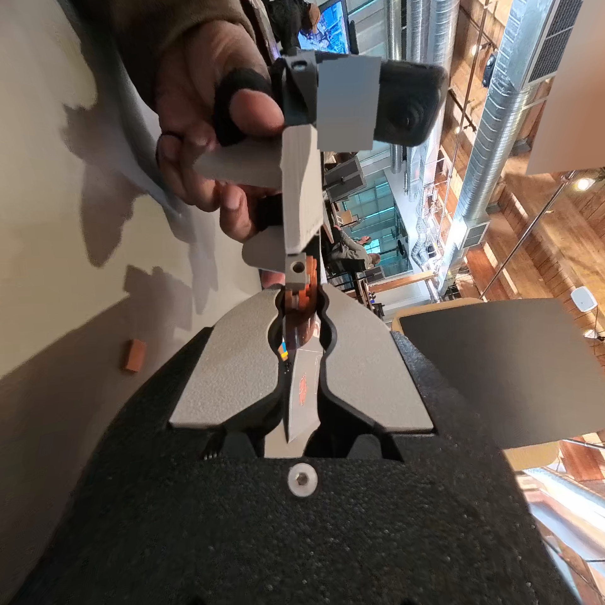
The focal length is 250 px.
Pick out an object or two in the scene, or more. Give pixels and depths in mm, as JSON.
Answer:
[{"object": "assembly", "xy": [304, 301], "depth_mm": 120}]

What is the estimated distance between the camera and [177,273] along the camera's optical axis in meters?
0.180

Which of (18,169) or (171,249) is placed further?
(171,249)

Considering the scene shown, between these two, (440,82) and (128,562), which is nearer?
(128,562)

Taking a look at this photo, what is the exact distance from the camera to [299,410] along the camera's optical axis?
297 millimetres

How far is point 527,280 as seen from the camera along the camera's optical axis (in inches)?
153.35

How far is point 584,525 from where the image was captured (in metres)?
3.347

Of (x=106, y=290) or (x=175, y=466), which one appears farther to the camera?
(x=106, y=290)

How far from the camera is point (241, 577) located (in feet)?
0.127

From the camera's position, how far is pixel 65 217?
0.392 ft

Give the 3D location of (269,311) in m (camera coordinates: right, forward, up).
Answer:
(-0.014, 0.104, -0.004)

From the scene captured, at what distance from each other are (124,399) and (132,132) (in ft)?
0.577

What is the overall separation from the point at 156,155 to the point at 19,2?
0.081 m

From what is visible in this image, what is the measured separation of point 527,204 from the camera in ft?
10.331

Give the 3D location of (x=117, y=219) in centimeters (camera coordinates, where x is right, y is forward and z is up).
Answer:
(-10.6, 14.6, 4.8)

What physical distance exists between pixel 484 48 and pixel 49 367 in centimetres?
532.3

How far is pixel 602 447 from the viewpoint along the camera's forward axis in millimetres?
2942

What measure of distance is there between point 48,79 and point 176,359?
0.168 m
